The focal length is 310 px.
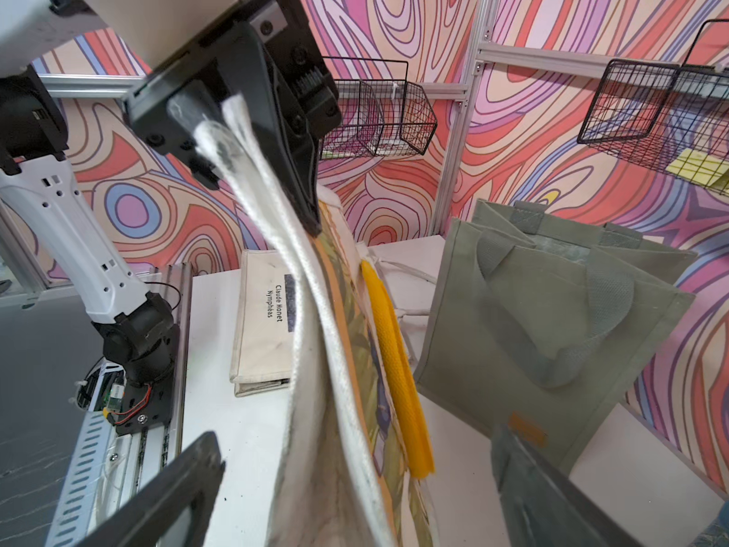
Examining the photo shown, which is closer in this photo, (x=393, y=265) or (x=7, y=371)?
(x=7, y=371)

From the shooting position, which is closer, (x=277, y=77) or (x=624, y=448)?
(x=277, y=77)

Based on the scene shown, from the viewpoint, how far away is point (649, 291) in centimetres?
31.7

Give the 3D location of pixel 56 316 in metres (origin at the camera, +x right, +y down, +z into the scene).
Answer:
(-0.612, 0.080, 0.601)

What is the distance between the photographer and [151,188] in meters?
0.66

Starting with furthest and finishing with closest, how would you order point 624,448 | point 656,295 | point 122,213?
point 122,213
point 624,448
point 656,295

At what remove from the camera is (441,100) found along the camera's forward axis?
0.79 m

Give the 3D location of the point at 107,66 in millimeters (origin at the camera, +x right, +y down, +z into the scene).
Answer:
(-455, -342, 537)

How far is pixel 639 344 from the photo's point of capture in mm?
339

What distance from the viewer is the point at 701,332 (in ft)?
1.55

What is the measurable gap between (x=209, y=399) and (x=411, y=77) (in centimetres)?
76.1

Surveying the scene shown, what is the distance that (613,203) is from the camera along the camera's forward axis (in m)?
0.56

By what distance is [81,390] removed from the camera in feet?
1.60

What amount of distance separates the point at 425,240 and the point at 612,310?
636mm

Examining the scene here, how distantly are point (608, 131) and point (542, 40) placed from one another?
0.24 metres

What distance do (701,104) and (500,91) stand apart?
14.94 inches

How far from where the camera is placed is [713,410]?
18.54 inches
